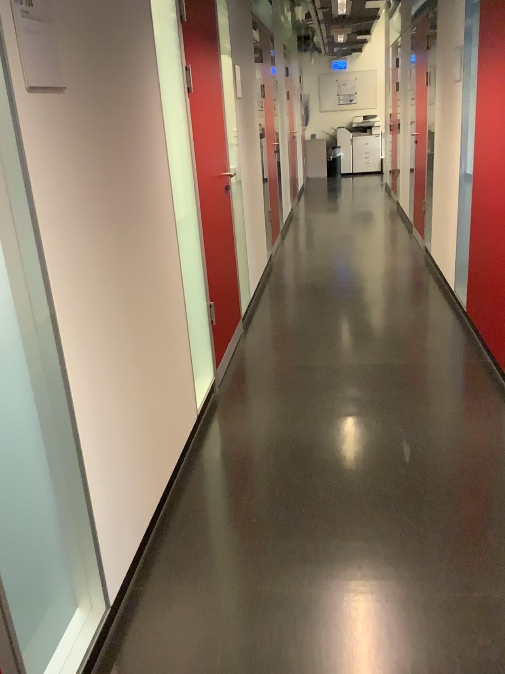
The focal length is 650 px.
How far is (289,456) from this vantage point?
2794mm

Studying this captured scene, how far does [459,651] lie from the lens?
173 centimetres

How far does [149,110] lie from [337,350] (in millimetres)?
2030

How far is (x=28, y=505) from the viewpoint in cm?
161

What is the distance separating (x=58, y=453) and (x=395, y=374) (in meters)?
2.28

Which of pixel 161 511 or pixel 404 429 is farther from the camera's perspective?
pixel 404 429

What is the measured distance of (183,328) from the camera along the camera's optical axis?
280 cm

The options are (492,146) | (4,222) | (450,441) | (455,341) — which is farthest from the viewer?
(455,341)

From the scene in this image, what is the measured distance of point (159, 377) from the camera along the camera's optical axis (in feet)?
7.89

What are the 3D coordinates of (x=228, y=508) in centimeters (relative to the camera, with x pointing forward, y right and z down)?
(246, -9, 65)

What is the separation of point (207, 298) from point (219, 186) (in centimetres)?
72

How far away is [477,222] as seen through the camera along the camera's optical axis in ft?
12.2

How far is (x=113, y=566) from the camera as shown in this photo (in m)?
1.97

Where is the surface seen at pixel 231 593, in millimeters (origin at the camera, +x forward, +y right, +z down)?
(2013, -65, 803)

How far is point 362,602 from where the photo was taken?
1.92 m

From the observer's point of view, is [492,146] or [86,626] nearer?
[86,626]

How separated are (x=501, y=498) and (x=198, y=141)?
2.24 m

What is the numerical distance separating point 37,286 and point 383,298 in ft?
12.0

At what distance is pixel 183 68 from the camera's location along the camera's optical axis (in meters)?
2.98

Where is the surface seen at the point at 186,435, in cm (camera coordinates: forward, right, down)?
(287, -29, 44)

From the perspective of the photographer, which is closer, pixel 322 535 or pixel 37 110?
pixel 37 110

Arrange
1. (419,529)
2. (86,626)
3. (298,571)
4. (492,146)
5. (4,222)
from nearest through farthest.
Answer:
(4,222) < (86,626) < (298,571) < (419,529) < (492,146)

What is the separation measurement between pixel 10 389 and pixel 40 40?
32.4 inches
